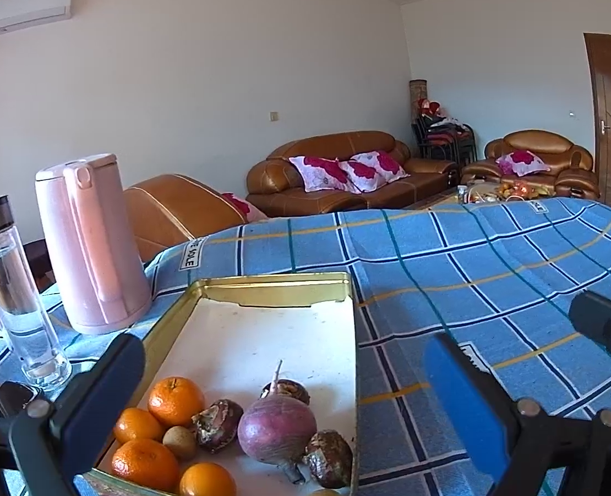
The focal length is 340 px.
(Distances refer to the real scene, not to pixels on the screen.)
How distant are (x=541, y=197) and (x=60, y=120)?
3.36 metres

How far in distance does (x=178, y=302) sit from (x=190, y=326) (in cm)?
3.3

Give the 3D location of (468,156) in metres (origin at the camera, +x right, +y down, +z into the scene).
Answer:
(2.103, -1.143, 3.838)

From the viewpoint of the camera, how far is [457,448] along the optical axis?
196 millimetres

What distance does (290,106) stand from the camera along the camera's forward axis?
3.05 meters

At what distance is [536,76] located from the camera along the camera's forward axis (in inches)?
117.68

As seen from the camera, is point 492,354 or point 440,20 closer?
point 492,354

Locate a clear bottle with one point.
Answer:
(12, 288)

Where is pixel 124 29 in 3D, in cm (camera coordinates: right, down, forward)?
(-134.2, -165.8, 187.9)

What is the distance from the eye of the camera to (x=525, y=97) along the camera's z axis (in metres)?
3.19

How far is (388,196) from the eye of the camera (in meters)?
2.65

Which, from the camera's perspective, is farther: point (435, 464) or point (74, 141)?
point (74, 141)

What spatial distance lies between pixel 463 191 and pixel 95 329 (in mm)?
1981

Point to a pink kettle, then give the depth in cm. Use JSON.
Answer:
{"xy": [89, 243], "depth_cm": 31.2}

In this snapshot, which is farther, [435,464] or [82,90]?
[82,90]

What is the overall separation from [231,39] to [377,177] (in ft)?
5.88

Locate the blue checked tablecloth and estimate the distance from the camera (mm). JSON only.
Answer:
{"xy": [485, 271], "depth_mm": 433}

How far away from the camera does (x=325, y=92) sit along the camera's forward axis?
3.29m

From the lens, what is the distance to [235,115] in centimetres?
270.0

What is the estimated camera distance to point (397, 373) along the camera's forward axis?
0.943 ft
